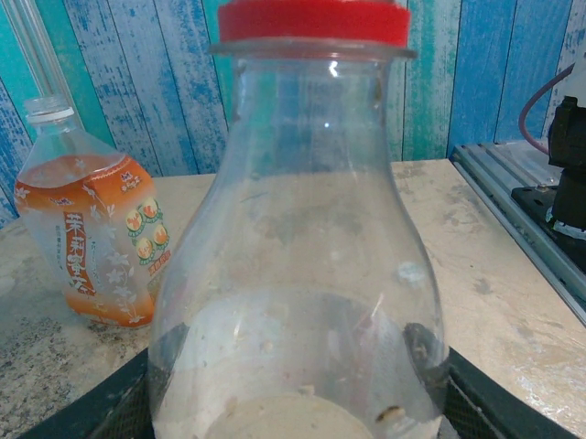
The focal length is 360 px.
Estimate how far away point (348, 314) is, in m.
0.066
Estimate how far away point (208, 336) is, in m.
0.067
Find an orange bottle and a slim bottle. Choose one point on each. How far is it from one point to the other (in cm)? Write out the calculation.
Orange bottle: at (92, 238), depth ≈ 27.7 cm
Slim bottle: at (301, 238), depth ≈ 6.9 cm
Offset across the image ≈ 15.9 cm
Depth offset = 27.7 - 6.9 = 20.8 cm
Total distance = √(offset across the image² + depth offset²) = √(15.9² + 20.8²) = 26.2 cm
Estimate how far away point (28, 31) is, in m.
0.610
